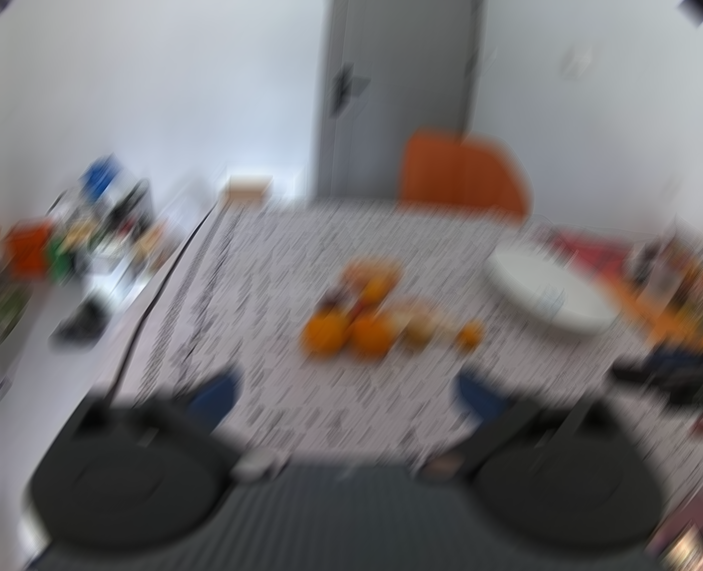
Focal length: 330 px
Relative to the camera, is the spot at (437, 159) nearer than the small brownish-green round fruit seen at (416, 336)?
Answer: no
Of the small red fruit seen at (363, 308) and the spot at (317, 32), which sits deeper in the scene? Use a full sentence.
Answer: Comparing how far the small red fruit seen at (363, 308) and the spot at (317, 32) are from the camera, the farther is the spot at (317, 32).
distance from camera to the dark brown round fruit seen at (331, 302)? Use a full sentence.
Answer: The dark brown round fruit seen at (331, 302) lies at roughly 33.3 centimeters from the camera.
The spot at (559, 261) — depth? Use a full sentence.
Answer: The picture puts the spot at (559, 261) at a depth of 44.9 centimeters.
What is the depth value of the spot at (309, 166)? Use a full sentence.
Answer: The depth of the spot at (309, 166) is 172.1 centimeters.
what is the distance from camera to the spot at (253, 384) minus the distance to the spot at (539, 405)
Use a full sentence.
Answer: Subtracting the depth of the spot at (539, 405) from that of the spot at (253, 384) gives 16.8 centimeters.
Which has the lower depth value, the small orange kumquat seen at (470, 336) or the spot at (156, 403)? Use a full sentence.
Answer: Between the small orange kumquat seen at (470, 336) and the spot at (156, 403), the one more in the foreground is the spot at (156, 403).
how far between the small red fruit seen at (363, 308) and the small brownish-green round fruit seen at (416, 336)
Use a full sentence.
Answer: A straight line from the small red fruit seen at (363, 308) to the small brownish-green round fruit seen at (416, 336) would be 6.0 centimeters long.
